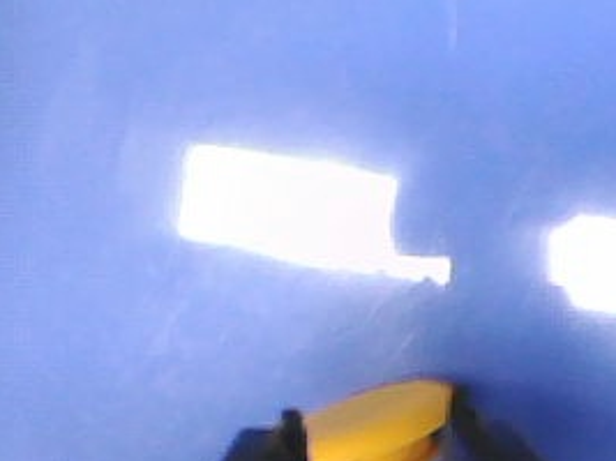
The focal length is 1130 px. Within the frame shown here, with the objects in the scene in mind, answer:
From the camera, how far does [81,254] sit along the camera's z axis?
236mm

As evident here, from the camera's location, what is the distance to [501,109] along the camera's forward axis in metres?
0.222

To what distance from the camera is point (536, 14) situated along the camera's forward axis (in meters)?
0.219

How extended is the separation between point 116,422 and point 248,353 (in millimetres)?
32

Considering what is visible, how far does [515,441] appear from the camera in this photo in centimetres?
12.0

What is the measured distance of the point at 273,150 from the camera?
0.229 m

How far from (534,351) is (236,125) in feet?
0.247

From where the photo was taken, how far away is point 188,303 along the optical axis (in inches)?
9.20

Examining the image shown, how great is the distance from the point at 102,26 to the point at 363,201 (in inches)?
2.50

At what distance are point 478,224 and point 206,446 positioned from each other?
2.85 inches

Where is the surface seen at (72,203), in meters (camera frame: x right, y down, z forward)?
(-0.048, -0.005, 0.236)

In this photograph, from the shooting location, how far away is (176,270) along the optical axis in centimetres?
23.4

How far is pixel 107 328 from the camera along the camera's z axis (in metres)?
0.237

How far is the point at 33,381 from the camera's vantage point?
0.239 m

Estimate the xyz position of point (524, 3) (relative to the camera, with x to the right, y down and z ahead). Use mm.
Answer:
(42, -44, 219)

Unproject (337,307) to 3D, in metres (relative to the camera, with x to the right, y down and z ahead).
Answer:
(0.006, 0.016, 0.229)

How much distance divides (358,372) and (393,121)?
0.051 metres

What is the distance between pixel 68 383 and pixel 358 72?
8.8 centimetres
